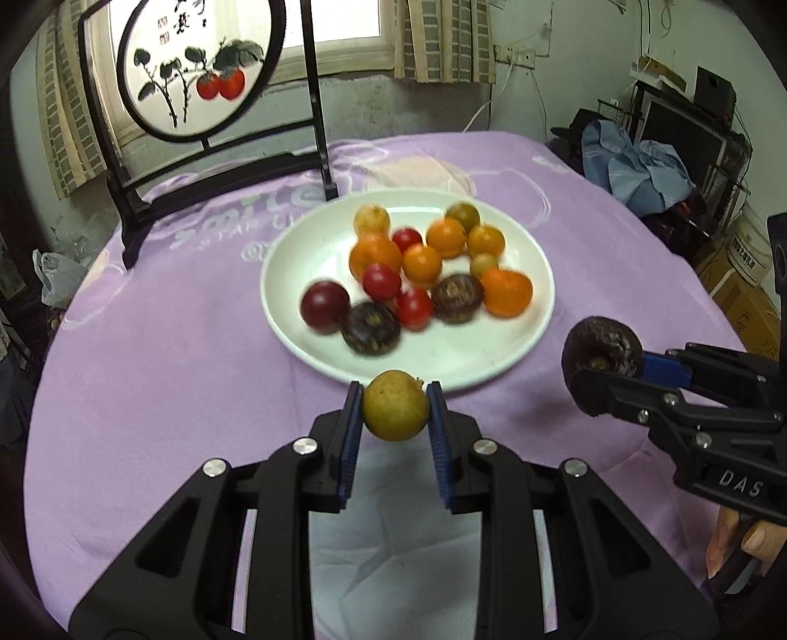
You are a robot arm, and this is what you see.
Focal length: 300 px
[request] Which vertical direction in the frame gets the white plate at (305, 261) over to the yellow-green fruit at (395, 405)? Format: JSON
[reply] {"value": "down"}
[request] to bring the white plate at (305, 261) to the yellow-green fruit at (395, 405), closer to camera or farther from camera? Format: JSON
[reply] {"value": "closer"}
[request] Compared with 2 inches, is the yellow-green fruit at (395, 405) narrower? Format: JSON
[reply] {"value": true}
